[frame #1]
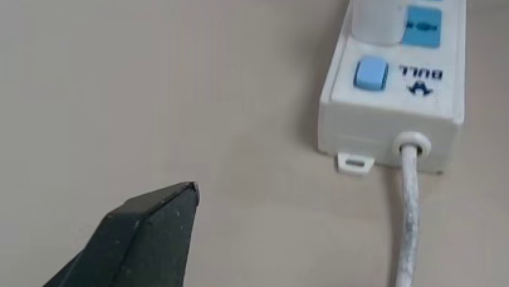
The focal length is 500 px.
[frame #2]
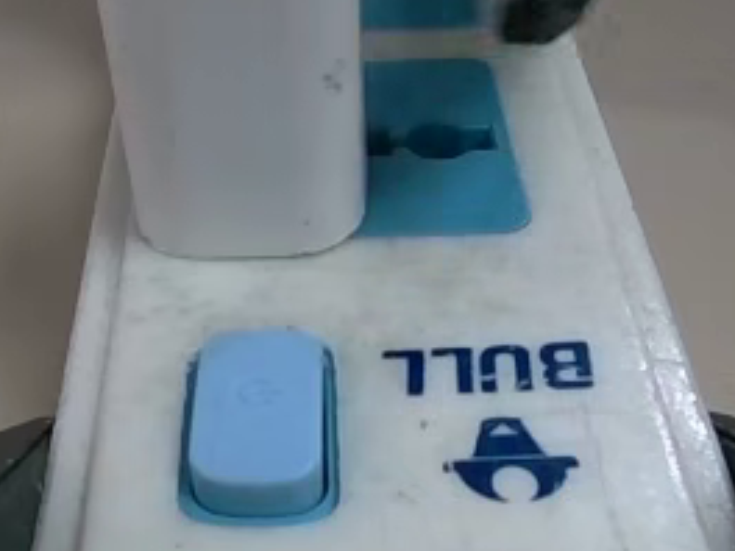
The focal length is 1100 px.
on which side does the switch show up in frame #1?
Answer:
right
